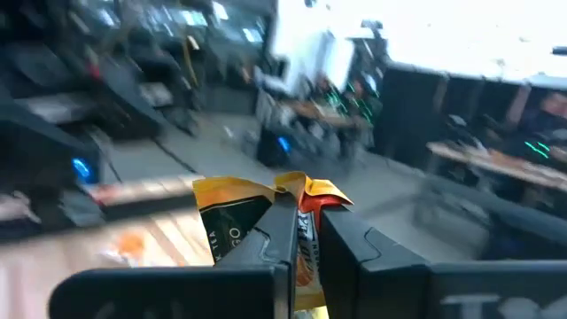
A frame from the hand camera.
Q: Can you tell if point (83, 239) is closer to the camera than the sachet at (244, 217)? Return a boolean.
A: false
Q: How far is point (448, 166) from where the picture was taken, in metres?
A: about 2.629 metres
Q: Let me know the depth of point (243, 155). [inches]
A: about 152.4 inches
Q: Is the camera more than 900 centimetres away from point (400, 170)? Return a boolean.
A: false
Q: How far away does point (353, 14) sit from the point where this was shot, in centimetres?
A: about 445.5 centimetres
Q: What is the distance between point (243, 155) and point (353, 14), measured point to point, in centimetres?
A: about 279.7 centimetres
